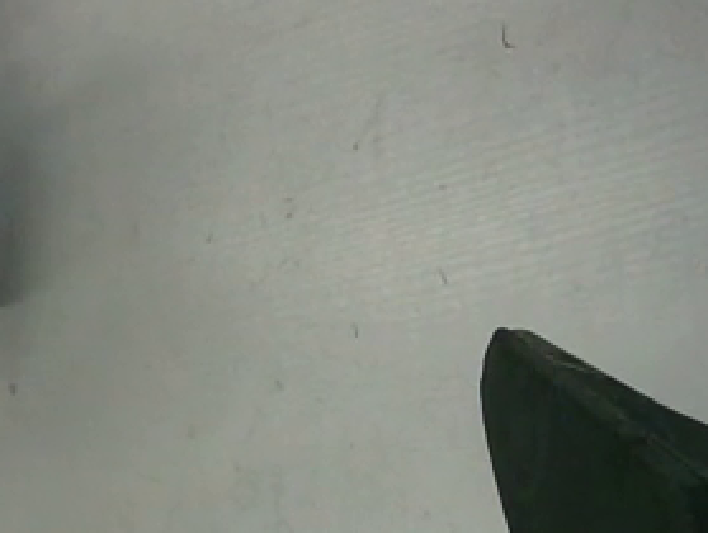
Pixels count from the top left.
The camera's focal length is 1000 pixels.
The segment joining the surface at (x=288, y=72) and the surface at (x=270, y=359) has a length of 0.110 metres.
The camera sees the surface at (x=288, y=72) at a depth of 0.383 metres.
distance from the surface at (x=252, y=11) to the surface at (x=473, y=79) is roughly 0.094 metres
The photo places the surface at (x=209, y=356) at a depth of 0.394 metres.
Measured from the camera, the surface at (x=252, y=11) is 0.389 metres away.
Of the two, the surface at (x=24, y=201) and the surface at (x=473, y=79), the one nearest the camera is the surface at (x=473, y=79).
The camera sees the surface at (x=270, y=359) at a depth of 0.384 metres.
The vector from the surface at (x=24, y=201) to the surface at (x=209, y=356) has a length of 0.116 metres.
